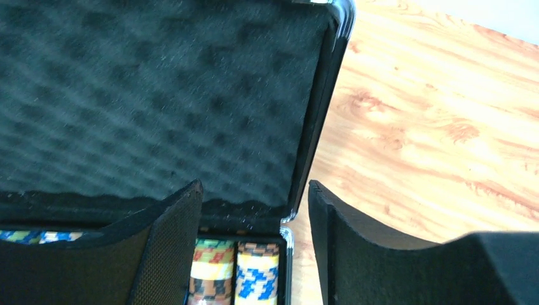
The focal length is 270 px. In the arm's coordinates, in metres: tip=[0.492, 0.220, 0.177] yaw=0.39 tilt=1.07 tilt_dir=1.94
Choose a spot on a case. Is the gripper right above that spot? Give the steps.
Case: pixel (165, 93)
Spot straight below the gripper: (257, 194)
Offset right in the picture ≈ -0.053 m
Offset up in the picture ≈ 0.054 m
Picture right, in the arm's axes = (cos(yaw), sin(yaw)) = (cos(0.39), sin(0.39)) = (0.925, 0.380)
Picture up, in the arm's axes = (-sin(yaw), cos(yaw)) = (-0.380, 0.925)
Move = offset right × picture right + offset up × picture up = -0.053 × (0.925, 0.380) + 0.054 × (-0.380, 0.925) = (-0.070, 0.030) m
Target = tip + move = (0.492, 0.220) + (-0.070, 0.030) = (0.422, 0.250) m
Distance to move = √((-0.070)² + 0.030²) = 0.076 m
Lined up (within 0.02 m)? 0.076 ≥ 0.02, so no
